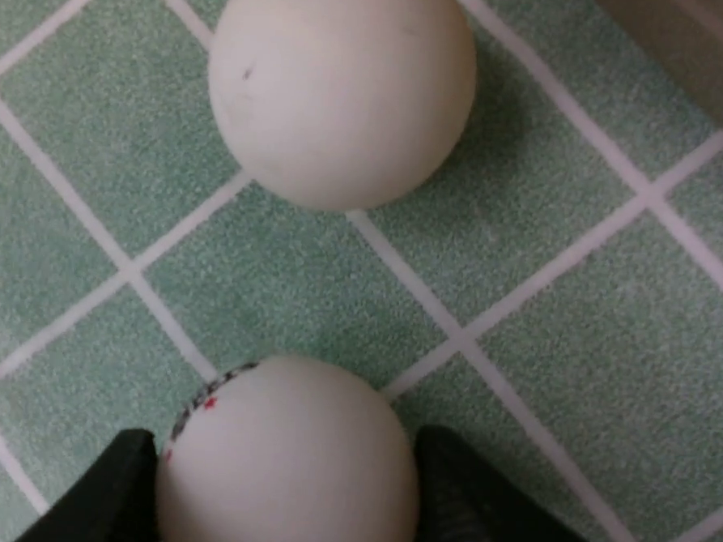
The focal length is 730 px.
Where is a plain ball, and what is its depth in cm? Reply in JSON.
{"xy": [342, 94], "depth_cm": 10.0}
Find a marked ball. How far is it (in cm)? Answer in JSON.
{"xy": [288, 467], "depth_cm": 9.4}
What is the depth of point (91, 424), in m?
0.143
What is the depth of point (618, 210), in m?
0.127
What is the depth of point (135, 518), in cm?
9.9
